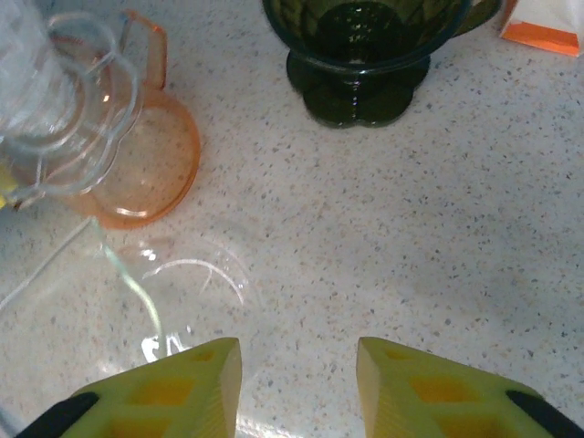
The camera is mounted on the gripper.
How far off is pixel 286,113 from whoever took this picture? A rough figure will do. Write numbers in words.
Two hundred fifty-seven millimetres.
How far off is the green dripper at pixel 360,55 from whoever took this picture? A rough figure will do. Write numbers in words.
Two hundred forty-two millimetres.
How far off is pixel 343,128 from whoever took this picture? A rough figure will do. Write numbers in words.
Two hundred forty-eight millimetres.
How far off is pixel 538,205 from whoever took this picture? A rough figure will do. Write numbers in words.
Two hundred twenty-seven millimetres.
